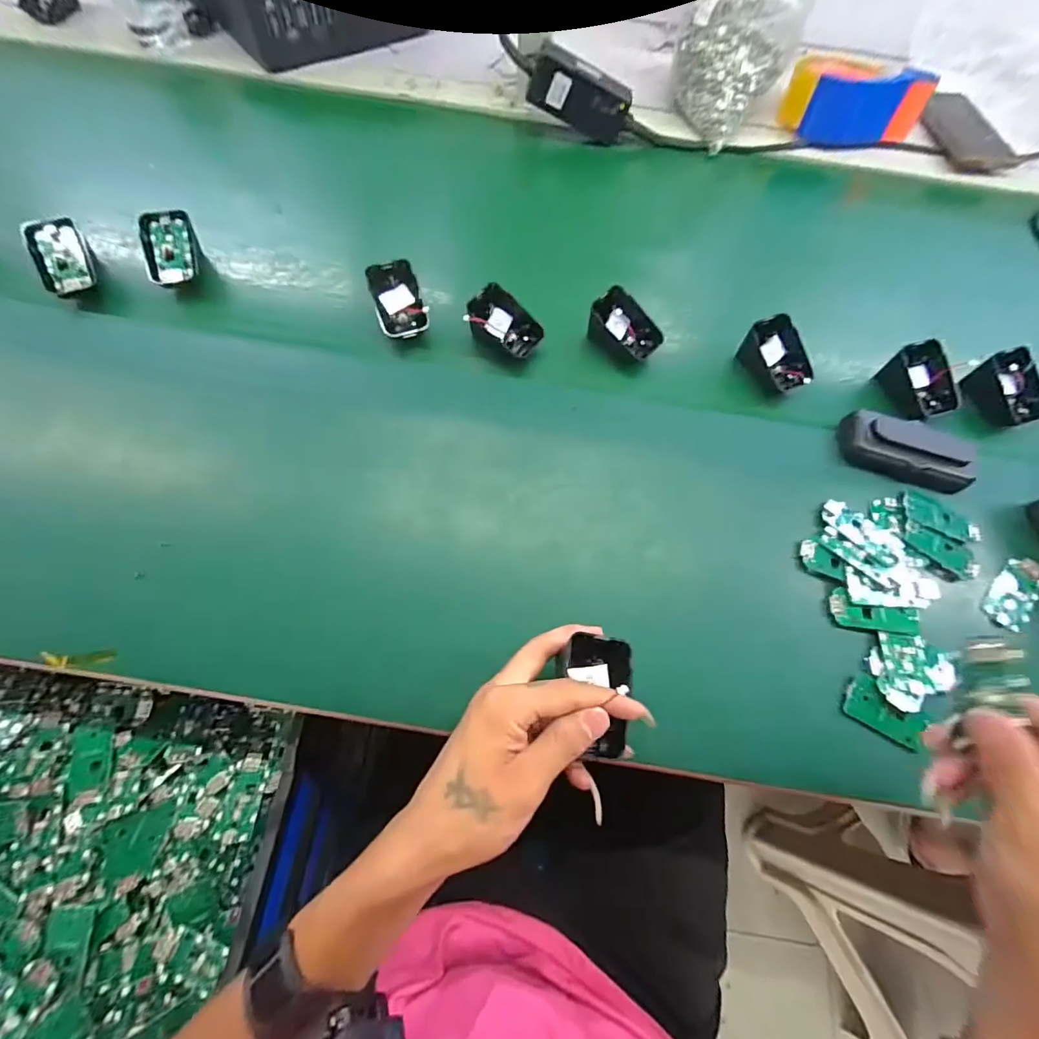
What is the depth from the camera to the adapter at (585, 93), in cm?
54.2
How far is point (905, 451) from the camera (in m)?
0.391
